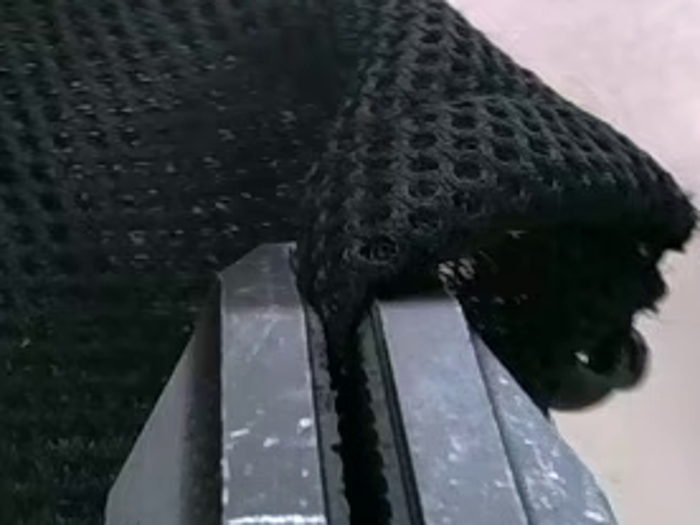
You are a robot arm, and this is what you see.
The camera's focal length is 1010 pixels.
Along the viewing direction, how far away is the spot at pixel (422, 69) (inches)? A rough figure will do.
About 4 in.
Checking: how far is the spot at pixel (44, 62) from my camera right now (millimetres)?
I'd say 119 mm.
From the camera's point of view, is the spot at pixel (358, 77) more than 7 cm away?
yes
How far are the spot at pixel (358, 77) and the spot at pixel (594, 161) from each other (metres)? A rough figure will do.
Around 0.03 m.
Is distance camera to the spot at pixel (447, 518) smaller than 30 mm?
no
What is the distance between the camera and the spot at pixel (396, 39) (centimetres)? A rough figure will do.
About 11 cm.
